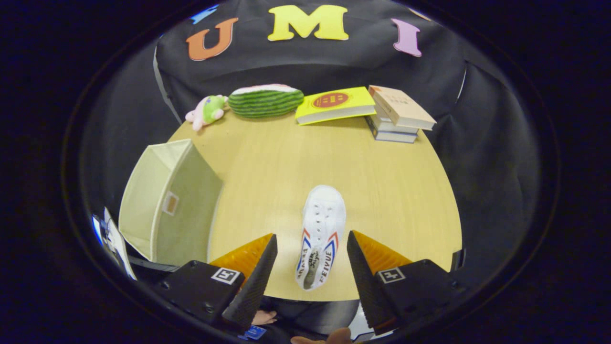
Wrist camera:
Input: Say the depth of the white canvas shoe near (321,234).
Output: 25.3 cm
Input: Compute the depth difference, the round wooden table near (391,186) minus the surface at (286,266).
Output: 11.2 cm
Input: Give me the range from the camera to the yellow book near (334,105).
Output: 45.6 cm
